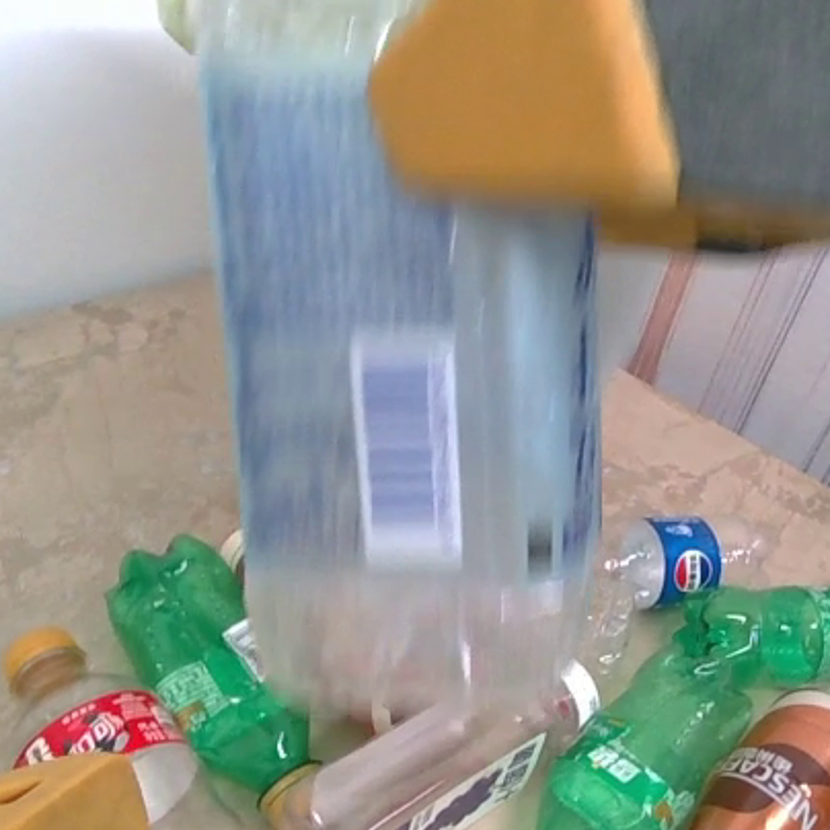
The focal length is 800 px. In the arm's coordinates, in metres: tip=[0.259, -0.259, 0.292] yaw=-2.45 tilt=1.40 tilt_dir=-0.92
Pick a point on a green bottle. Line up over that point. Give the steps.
Green bottle: at (177, 617)
Going straight down, the gripper lands: below the picture
Gap right in the picture ≈ -0.122 m
Gap up in the picture ≈ 0.215 m
Picture right, in the arm's axes = (cos(yaw), sin(yaw)) = (cos(-2.45), sin(-2.45)) = (-0.770, -0.638)
Picture up, in the arm's axes = (-sin(yaw), cos(yaw)) = (0.638, -0.770)
Move = gap right · picture right + gap up · picture up = -0.122 · (-0.770, -0.638) + 0.215 · (0.638, -0.770) = (0.231, -0.088) m
Goal = tip + move = (0.259, -0.259) + (0.231, -0.088) = (0.490, -0.347) m
Length of the move = √(0.231² + (-0.088)²) = 0.247 m
Lined up before the move (within 0.02 m)? 0.247 ≥ 0.02, so no
